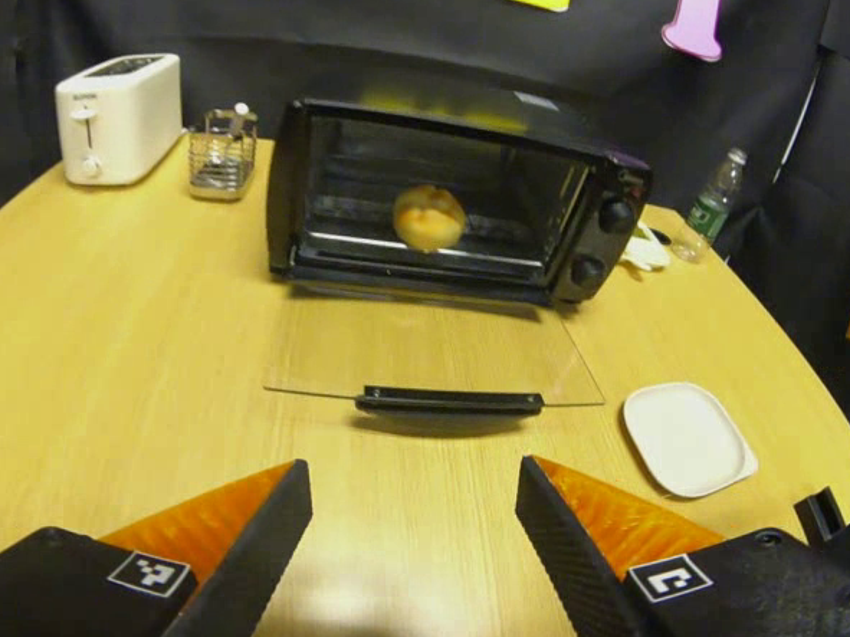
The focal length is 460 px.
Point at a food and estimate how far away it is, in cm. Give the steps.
Pixel: (427, 214)
Opposite edges: (394, 226), (462, 209)
Size in pixels = sqrt((462 - 394)^2 + (226 - 209)^2) = 70 px
Real size: about 6.4 cm
Distance = focal length * real size / size in pixels = 460 * 6.4 / 70 = 42.1 cm
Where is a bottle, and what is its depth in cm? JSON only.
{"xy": [715, 200], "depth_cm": 54.3}
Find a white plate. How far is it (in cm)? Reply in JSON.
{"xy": [691, 440], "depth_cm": 32.7}
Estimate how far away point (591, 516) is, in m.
0.101
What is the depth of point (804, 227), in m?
0.769
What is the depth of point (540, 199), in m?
0.428
